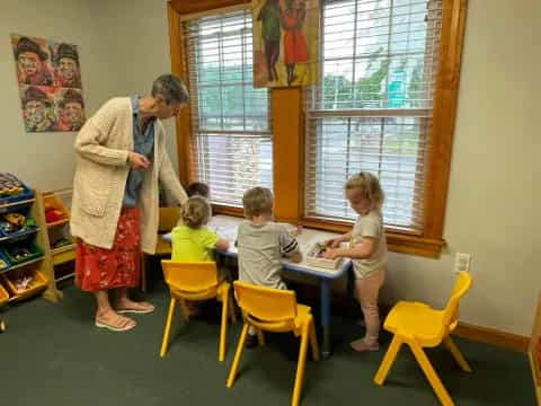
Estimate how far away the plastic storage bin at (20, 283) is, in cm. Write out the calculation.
Edges: (5, 288), (45, 276)
Real size ≈ 29.6 cm
Size in pixels = √((45 − 5)² + (288 − 276)²) = 42 px
Focal length ≈ 380 px
Depth = focal length × real size / size in pixels = 380 × 29.6 / 42 = 267.8 cm
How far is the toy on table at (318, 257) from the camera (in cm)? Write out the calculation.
Edges: (310, 246), (336, 269)
Real size ≈ 17.6 cm
Size in pixels = √((336 − 310)² + (269 − 246)²) = 35 px
Depth = focal length × real size / size in pixels = 380 × 17.6 / 35 = 191.1 cm
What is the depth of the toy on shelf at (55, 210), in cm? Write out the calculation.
Edges: (53, 194), (53, 223)
Real size ≈ 21.8 cm
Size in pixels = 223 − 194 = 29 px
Depth = focal length × real size / size in pixels = 380 × 21.8 / 29 = 285.7 cm
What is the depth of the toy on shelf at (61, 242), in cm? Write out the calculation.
Edges: (50, 245), (72, 240)
Real size ≈ 16.8 cm
Size in pixels = √((72 − 50)² + (245 − 240)²) = 23 px
Depth = focal length × real size / size in pixels = 380 × 16.8 / 23 = 277.6 cm
